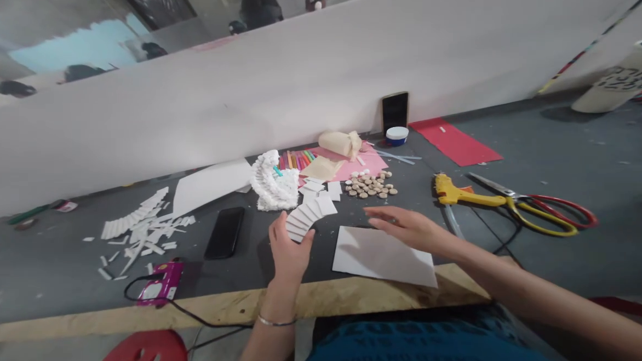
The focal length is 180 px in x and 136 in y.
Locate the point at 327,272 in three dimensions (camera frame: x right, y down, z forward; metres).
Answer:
(0.013, 0.241, 0.355)

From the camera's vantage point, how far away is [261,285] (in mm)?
354

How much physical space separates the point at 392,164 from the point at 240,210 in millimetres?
475

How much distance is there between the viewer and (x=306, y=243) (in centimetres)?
34.1

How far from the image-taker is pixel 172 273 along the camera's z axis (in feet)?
1.245

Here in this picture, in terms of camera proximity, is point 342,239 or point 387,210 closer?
point 387,210

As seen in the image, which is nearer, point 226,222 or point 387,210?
point 387,210

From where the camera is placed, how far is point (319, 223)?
43.4 centimetres

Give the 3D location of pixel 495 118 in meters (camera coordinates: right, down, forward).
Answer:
(0.528, -0.247, 0.573)

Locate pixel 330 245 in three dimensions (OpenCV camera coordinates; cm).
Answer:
(2.1, 19.0, 39.3)

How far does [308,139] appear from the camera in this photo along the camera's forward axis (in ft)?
2.116

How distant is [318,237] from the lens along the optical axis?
414mm

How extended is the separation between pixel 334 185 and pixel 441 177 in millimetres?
261

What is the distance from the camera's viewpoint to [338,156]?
583 millimetres

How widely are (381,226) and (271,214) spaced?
0.990 ft

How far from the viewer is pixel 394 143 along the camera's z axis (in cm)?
58.3

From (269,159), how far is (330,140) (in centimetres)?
21.6

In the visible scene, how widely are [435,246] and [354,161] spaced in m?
0.365

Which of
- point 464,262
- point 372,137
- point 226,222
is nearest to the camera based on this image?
point 464,262

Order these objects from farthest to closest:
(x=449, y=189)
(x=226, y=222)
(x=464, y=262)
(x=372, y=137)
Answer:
(x=372, y=137) → (x=226, y=222) → (x=449, y=189) → (x=464, y=262)

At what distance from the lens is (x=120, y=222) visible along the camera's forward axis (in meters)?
0.523

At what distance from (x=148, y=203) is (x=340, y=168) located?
2.226 feet

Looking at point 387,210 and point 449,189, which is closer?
point 387,210
